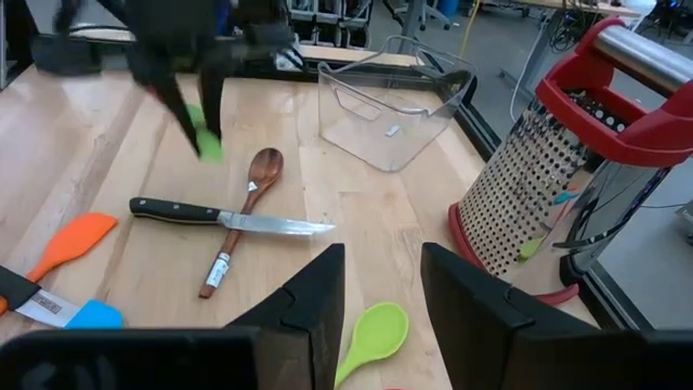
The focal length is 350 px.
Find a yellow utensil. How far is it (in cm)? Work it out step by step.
Position in the image: (381, 328)
Opposite edges: (355, 324), (376, 360)
Span in pixels = sqrt((376 - 355)**2 + (360 - 324)**2) = 42 px
Physical span ~ 3.5 cm
Depth = focal length * physical span / span in pixels = 350 * 3.5 / 42 = 29.2 cm
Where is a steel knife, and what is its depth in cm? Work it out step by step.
Position in the image: (165, 210)
Opposite edges: (130, 205), (318, 233)
Span in pixels = sqrt((318 - 130)**2 + (233 - 205)**2) = 190 px
Physical span ~ 20.3 cm
Depth = focal length * physical span / span in pixels = 350 * 20.3 / 190 = 37.4 cm
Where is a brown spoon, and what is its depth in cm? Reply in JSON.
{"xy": [267, 161], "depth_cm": 46.1}
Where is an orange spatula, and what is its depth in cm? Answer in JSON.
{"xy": [78, 236], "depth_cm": 34.9}
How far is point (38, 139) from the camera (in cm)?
44.5
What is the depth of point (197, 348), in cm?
3.5
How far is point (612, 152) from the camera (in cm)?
25.5
